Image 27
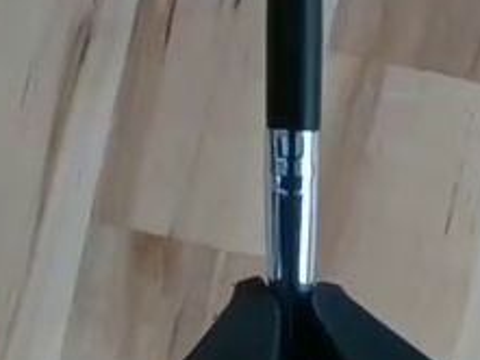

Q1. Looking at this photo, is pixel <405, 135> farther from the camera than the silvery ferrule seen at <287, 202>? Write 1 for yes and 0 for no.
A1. 1

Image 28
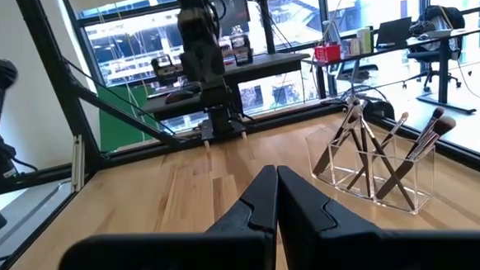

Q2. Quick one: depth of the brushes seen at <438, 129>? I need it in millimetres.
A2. About 318 mm.

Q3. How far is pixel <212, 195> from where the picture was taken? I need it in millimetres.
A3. About 496 mm.

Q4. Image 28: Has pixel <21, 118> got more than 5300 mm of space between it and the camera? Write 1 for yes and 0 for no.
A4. 0

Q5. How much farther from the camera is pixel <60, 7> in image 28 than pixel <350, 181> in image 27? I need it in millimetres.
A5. 2878 mm.

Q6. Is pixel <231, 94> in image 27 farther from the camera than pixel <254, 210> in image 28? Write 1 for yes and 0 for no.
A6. 1

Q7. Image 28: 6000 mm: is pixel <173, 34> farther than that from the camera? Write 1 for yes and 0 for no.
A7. 0

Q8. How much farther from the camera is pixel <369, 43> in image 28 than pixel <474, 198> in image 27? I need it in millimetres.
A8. 2036 mm.

